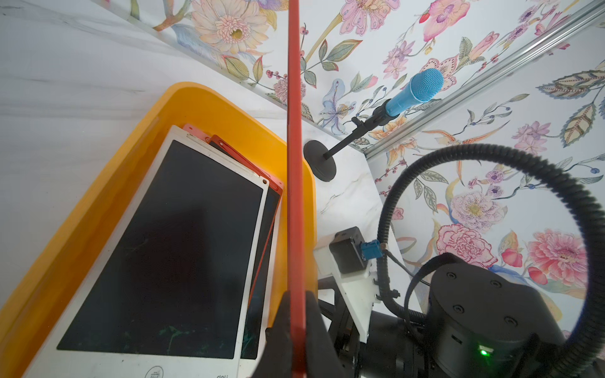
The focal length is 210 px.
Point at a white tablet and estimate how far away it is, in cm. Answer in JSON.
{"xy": [152, 319], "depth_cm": 17.9}
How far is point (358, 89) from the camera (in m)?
0.605
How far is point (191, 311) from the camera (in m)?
0.200
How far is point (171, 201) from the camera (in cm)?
22.6
